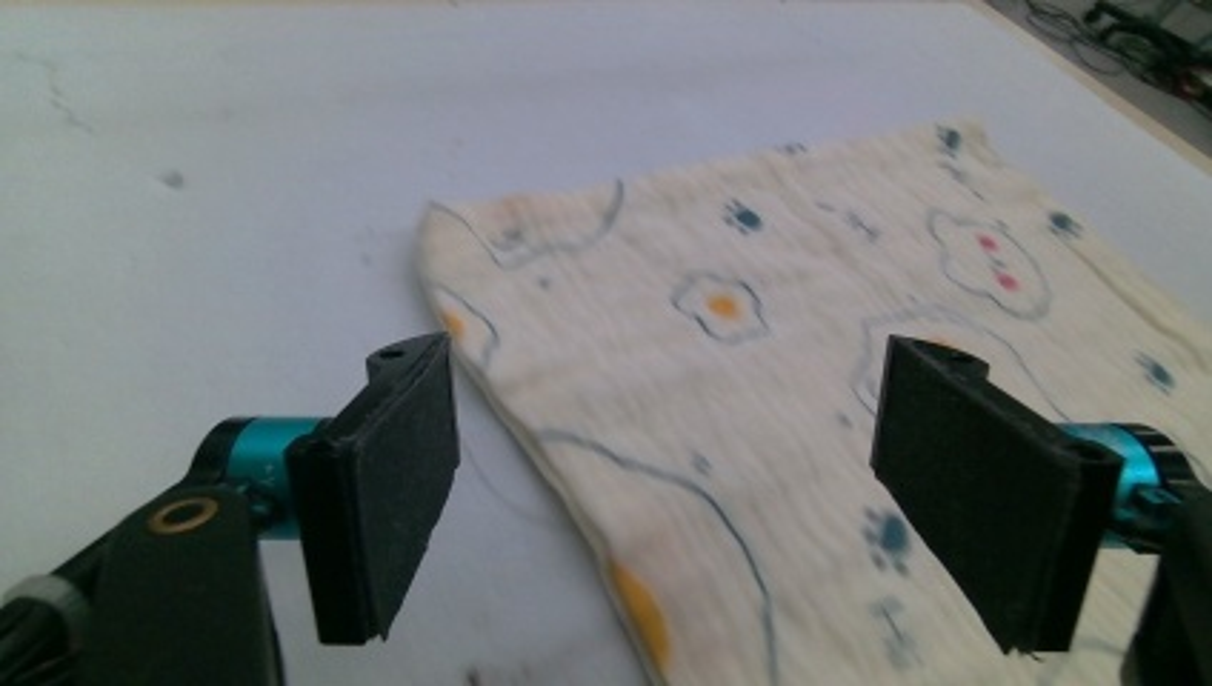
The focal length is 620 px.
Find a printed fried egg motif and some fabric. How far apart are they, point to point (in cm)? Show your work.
Printed fried egg motif: at (990, 267), depth ≈ 25.1 cm
Fabric: at (670, 307), depth ≈ 19.2 cm
Gap in the image plane ≈ 13.8 cm
Depth gap = 25.1 − 19.2 = 5.9 cm
Total distance = √(gap in the image plane² + depth gap²) = √(13.8² + 5.9²) = 15.0 cm
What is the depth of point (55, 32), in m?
0.197
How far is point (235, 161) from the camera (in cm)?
18.4
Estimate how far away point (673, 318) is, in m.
0.190
